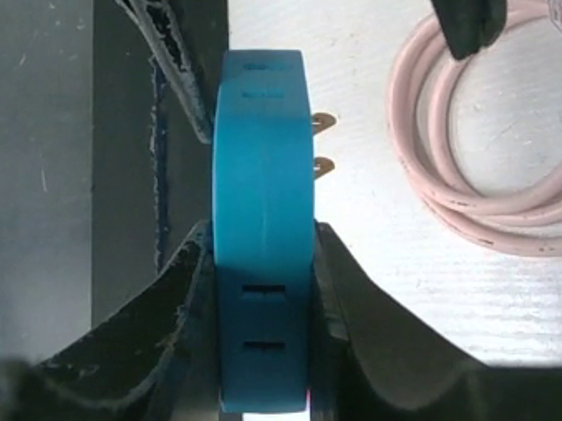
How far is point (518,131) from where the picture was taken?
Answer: Approximately 274 mm
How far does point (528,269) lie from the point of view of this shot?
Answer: Approximately 269 mm
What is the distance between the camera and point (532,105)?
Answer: Approximately 270 mm
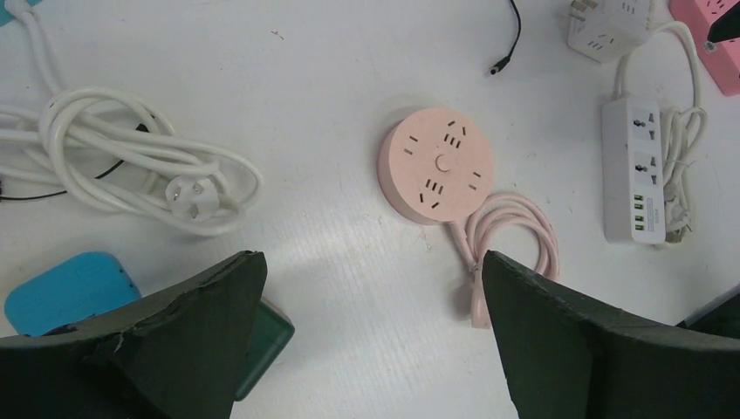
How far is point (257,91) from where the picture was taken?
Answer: Approximately 318 mm
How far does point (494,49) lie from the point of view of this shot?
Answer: Approximately 396 mm
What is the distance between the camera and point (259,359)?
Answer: Approximately 240 mm
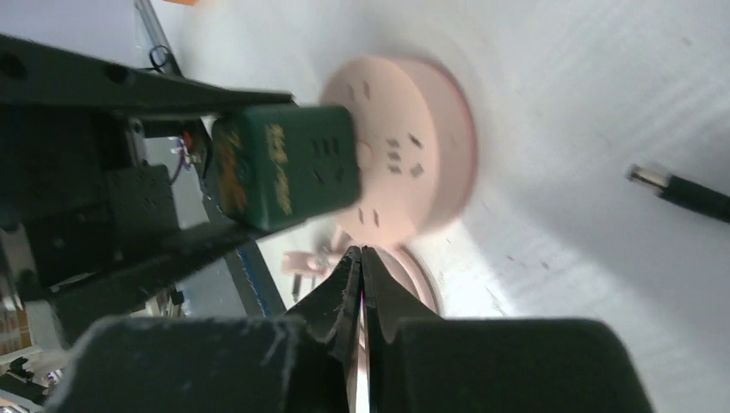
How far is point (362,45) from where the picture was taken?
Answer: Approximately 222 mm
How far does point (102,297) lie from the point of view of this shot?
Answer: Approximately 141 mm
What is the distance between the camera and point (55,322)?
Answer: Approximately 129 mm
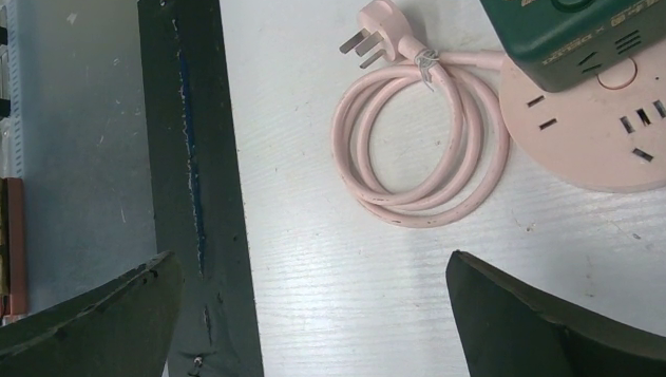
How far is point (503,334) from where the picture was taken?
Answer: Approximately 106 mm
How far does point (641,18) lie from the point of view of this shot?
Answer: Approximately 163 mm
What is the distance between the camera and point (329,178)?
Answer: Approximately 323 mm
